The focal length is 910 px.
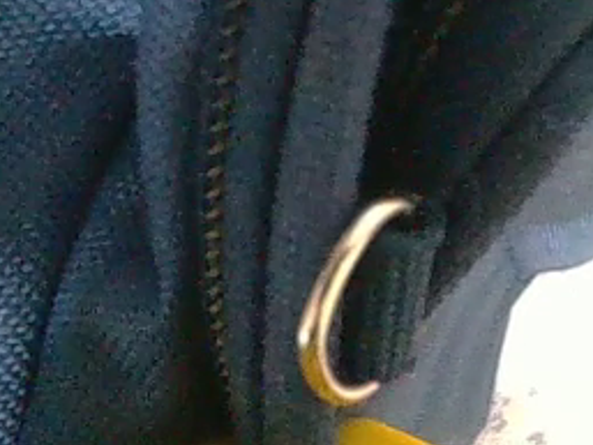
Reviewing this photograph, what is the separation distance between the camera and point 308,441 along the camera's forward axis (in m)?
0.067

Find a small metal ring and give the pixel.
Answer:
(347,305)

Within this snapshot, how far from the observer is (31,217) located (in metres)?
0.082

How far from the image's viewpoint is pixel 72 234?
8.3 cm

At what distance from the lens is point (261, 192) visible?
0.062m

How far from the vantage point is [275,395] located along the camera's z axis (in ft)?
0.217

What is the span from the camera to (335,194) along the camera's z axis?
5.9 cm
